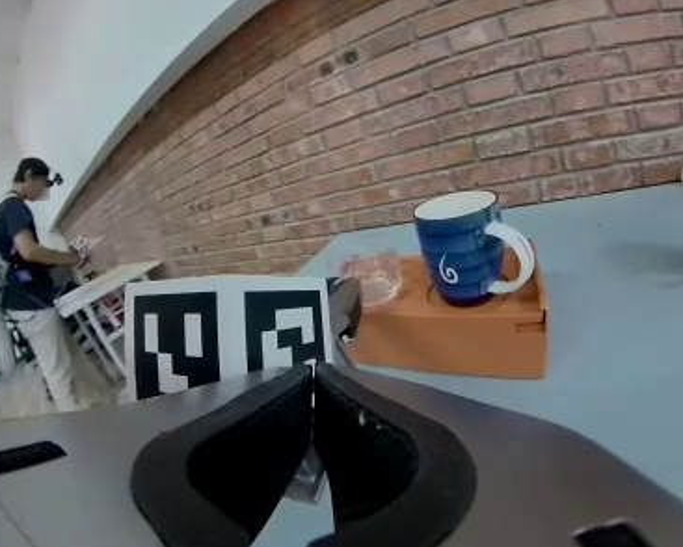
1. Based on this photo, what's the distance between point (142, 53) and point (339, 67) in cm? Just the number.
69.3
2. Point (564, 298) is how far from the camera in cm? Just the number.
30.5
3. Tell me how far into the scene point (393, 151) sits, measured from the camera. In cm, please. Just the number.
63.1
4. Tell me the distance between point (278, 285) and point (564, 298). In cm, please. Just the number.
35.5
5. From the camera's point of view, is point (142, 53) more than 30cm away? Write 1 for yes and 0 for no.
1
